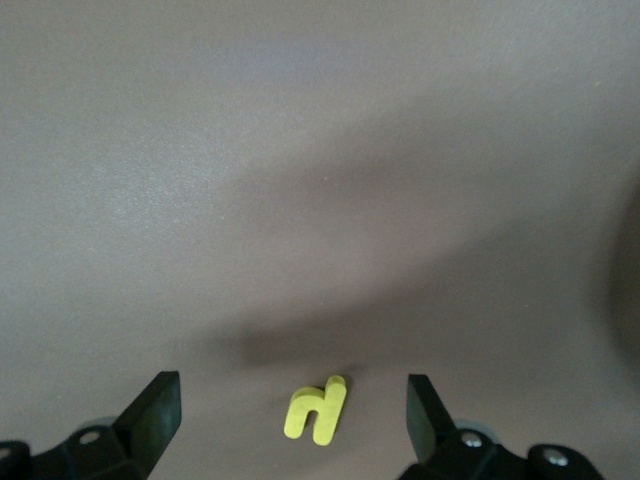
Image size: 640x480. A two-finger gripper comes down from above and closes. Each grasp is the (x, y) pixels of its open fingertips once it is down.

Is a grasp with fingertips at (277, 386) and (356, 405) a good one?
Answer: Yes

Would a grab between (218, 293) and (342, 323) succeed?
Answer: No

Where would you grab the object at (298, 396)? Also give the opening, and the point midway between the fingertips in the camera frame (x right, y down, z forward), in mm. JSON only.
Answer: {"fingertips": [[268, 392], [360, 415]], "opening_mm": 46, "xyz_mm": [-4, 79, 187]}

